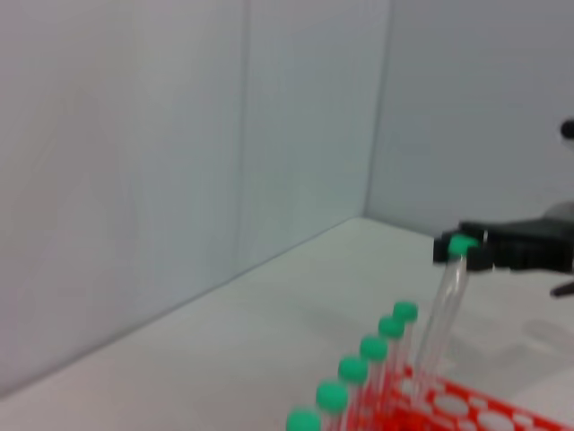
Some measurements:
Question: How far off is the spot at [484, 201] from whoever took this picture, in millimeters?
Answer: around 897 millimeters

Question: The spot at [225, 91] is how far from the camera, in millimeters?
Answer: around 616 millimeters

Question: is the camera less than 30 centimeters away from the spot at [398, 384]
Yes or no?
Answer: no

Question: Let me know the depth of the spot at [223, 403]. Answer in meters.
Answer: around 0.512 meters

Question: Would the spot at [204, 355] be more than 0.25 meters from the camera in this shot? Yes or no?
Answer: yes

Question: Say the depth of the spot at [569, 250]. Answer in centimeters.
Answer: around 44.6 centimeters

